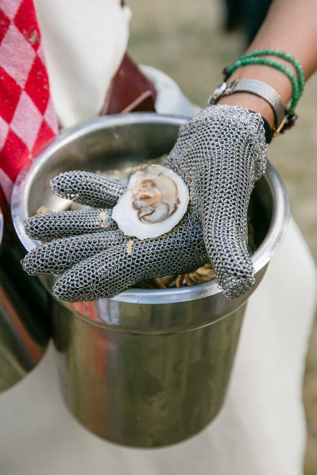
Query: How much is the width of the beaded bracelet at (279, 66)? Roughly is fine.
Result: approx. 60 mm
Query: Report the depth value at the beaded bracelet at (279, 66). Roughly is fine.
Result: approx. 554 mm
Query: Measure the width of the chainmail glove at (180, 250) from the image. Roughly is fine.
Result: approx. 127 mm
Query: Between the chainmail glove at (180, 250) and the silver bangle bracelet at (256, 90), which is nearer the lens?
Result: the chainmail glove
